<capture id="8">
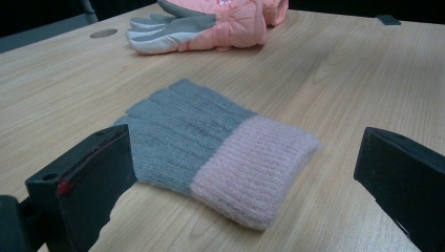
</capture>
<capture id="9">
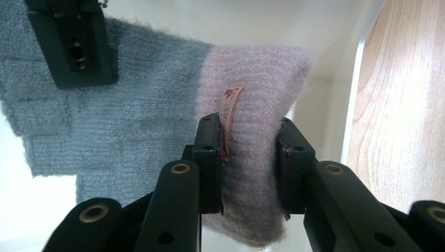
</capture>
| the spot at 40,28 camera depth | 3.5 in |
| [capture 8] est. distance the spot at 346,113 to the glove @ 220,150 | 4.6 in |
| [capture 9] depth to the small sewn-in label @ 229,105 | 3.8 in |
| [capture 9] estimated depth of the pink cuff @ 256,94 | 3.6 in |
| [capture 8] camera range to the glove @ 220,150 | 6.0 in |
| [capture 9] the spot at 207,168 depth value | 2.9 in |
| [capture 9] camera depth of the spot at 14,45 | 3.6 in |
